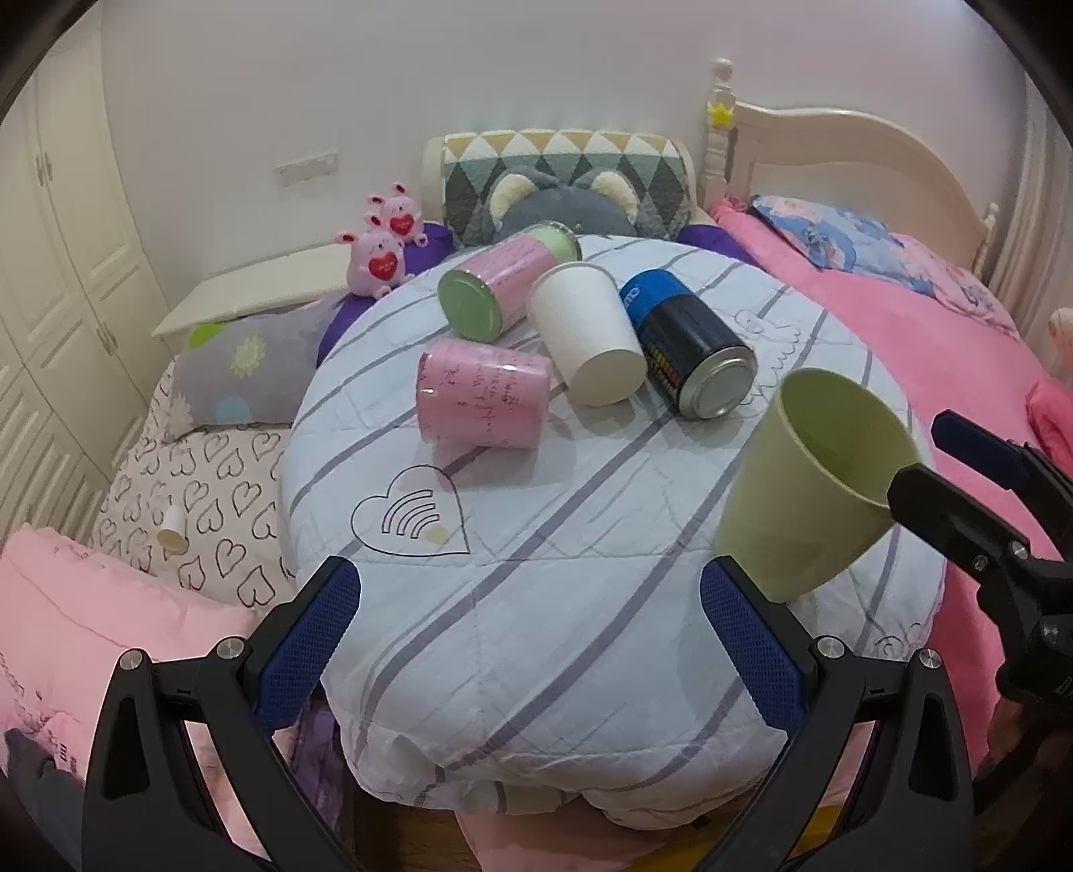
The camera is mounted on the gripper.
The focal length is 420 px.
If this photo were mirrored horizontally, would the white paper cup at pixel (579, 316) appear to the right or left of the green cup at pixel (806, 504)?
Right.
Swinging the camera right or left: which one points it more at the headboard at pixel (806, 146)?
Right.
Which edge of the photo, right or left, is the green cup at pixel (806, 504) nearer to?
Right.
